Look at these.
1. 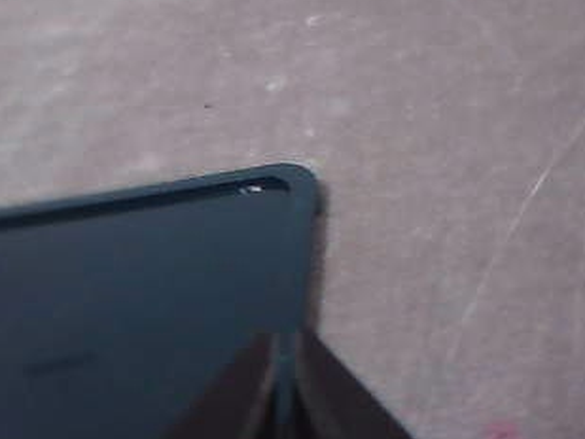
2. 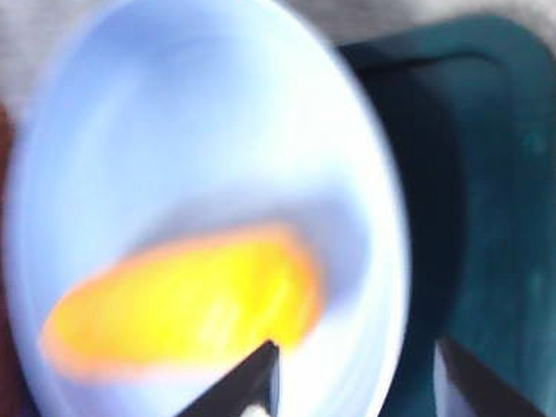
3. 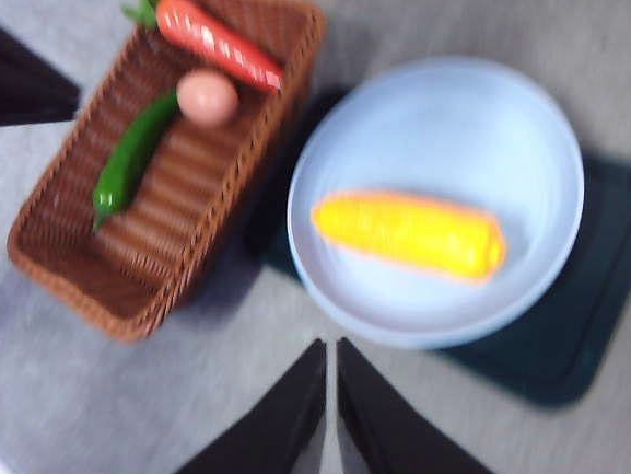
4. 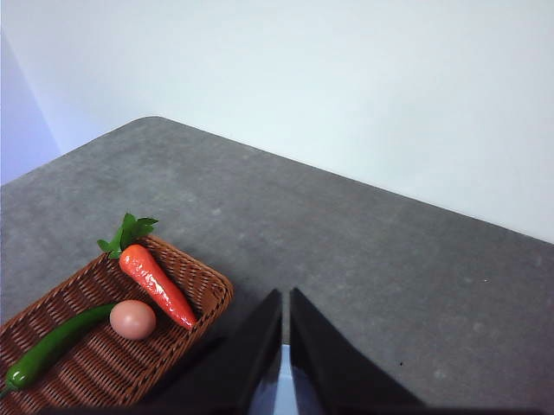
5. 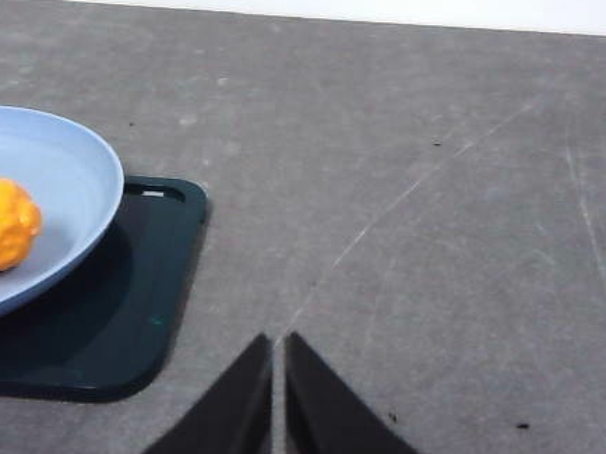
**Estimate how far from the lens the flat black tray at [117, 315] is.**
About 29.4 centimetres

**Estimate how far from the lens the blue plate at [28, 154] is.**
About 38.1 centimetres

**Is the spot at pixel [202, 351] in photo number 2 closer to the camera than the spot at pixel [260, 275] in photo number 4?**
Yep

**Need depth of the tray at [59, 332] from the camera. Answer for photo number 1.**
About 34.5 centimetres

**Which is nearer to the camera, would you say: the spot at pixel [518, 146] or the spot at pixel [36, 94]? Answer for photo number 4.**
The spot at pixel [518, 146]

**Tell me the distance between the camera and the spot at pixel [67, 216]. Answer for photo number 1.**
About 41.5 centimetres

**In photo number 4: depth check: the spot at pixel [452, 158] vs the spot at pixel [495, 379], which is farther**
The spot at pixel [452, 158]

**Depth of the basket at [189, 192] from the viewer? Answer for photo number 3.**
About 43.9 centimetres

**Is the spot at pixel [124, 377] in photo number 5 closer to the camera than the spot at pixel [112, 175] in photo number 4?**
Yep

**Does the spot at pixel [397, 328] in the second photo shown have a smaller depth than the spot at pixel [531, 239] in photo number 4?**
Yep

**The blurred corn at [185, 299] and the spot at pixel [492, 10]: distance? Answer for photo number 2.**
About 13.5 centimetres

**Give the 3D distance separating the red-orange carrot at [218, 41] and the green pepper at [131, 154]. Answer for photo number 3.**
About 12.6 centimetres

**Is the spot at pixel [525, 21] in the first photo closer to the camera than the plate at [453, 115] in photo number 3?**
Nope

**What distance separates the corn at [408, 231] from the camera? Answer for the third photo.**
About 31.2 centimetres

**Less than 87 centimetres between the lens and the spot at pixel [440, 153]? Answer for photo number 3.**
Yep

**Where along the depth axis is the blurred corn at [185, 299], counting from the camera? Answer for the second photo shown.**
About 21.7 centimetres

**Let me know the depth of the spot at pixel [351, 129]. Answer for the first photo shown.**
About 42.4 centimetres

